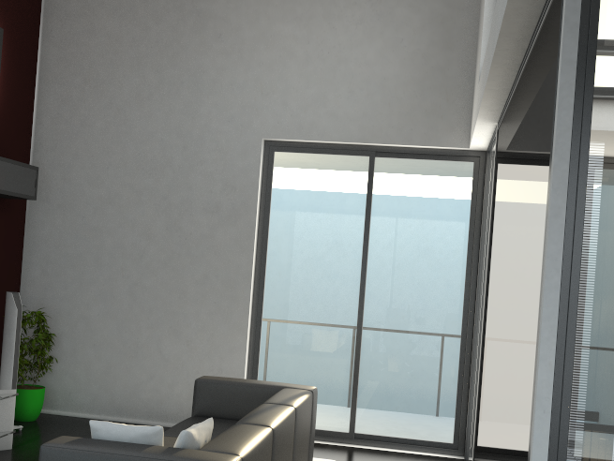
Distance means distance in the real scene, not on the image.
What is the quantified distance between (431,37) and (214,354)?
3.44 m

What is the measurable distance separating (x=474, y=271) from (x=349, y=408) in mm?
1666

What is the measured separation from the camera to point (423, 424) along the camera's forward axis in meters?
7.36

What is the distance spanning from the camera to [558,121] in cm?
277

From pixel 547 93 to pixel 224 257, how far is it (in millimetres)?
4822

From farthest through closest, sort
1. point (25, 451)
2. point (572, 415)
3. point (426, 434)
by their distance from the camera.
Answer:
point (426, 434)
point (25, 451)
point (572, 415)

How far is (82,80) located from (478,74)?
3747 millimetres

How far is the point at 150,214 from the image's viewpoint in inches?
304

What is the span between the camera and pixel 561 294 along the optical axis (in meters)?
2.73

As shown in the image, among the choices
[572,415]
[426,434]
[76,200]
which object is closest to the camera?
[572,415]

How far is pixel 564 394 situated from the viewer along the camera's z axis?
8.91ft

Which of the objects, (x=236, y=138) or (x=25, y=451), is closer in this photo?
(x=25, y=451)

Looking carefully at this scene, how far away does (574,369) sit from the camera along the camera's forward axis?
8.92 feet

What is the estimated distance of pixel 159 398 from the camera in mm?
7611

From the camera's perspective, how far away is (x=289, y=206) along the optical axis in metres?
7.63

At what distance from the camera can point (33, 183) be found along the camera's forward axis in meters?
7.40

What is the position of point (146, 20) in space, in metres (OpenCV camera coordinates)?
(-1.50, -1.96, 7.83)

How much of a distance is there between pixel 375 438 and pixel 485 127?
9.69 ft

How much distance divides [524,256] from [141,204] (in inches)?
193

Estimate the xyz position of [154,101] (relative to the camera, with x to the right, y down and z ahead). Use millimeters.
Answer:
(-1424, -1198, 7776)

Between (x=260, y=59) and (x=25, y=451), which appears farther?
(x=260, y=59)

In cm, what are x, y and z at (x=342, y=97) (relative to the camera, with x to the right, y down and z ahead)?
(32, -119, 751)
